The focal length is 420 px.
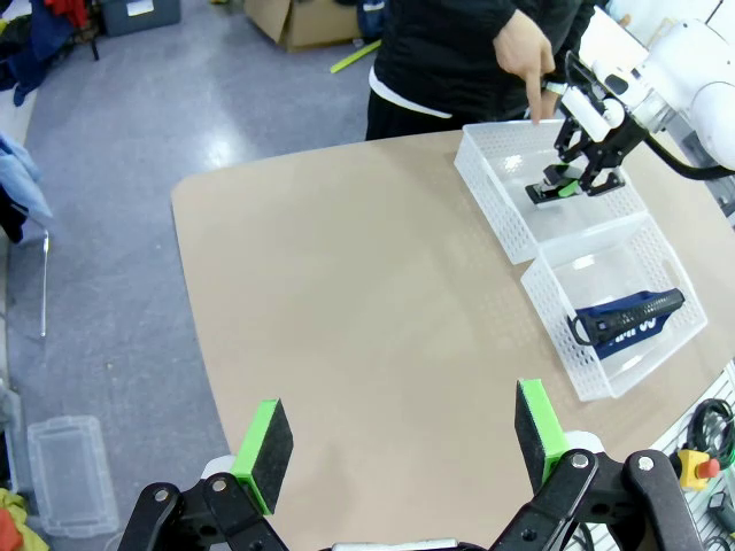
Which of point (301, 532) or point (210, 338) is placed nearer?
point (301, 532)

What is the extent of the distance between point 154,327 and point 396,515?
1.193 meters

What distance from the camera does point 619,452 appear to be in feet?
1.559

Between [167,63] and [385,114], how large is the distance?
180.6 cm

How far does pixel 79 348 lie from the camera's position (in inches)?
47.46

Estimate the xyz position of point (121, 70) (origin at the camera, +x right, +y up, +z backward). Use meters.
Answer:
(-1.399, 1.190, -1.828)

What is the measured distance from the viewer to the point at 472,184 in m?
0.605

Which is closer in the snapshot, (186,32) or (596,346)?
(596,346)

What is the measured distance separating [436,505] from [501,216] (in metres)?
0.387

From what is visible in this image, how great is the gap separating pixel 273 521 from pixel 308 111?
1.865 metres

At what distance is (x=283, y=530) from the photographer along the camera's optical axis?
370mm

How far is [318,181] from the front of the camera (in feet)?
1.864

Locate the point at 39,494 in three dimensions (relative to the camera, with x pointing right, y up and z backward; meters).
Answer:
(-1.099, -0.703, -0.929)

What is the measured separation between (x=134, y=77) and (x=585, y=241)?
7.530 ft

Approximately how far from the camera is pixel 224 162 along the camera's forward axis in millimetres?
1669

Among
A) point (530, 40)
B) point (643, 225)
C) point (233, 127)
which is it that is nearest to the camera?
point (530, 40)

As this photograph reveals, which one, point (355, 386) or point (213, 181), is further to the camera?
point (213, 181)

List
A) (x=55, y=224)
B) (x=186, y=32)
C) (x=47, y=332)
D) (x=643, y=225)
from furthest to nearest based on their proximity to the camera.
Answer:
(x=186, y=32) > (x=55, y=224) > (x=47, y=332) > (x=643, y=225)

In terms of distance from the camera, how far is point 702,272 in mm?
675

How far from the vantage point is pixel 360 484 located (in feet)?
1.338

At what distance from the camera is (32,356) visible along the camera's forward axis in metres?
1.144

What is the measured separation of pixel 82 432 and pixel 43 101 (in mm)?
1842

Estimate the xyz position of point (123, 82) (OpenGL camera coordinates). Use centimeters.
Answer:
(-133.6, 108.5, -179.1)
